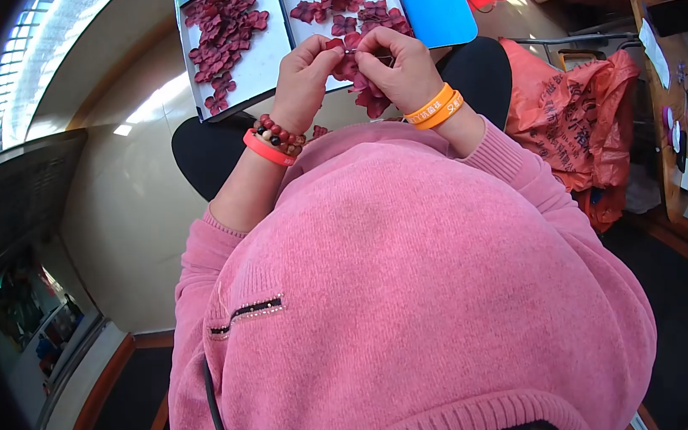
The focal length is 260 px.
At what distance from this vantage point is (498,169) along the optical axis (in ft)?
0.779

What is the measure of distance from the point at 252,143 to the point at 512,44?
2.801 feet

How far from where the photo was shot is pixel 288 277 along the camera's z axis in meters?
0.137

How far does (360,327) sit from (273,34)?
0.496 metres

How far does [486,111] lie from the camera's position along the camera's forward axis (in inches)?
15.62

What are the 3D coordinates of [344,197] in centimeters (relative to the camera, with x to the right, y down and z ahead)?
(0.0, -1.1, 16.3)

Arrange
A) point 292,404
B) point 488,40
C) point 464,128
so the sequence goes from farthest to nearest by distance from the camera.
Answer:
point 488,40 → point 464,128 → point 292,404

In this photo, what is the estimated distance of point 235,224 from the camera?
26.6 cm

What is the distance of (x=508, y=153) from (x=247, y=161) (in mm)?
281

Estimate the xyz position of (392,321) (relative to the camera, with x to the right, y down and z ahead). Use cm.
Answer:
(2.4, 5.5, 12.4)

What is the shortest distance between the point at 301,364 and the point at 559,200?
1.013ft

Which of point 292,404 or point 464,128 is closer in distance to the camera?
point 292,404

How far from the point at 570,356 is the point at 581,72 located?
689 millimetres

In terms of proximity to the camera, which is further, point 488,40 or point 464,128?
point 488,40

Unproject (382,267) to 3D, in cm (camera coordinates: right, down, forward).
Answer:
(2.1, 3.0, 14.3)

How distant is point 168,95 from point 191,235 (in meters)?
0.997

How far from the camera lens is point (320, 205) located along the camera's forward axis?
0.536ft

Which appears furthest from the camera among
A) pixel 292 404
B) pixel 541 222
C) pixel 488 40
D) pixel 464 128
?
pixel 488 40

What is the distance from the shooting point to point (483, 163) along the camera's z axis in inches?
9.42

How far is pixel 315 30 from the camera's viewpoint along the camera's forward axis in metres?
0.390

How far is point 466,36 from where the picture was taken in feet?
1.266

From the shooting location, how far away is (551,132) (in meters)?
0.508
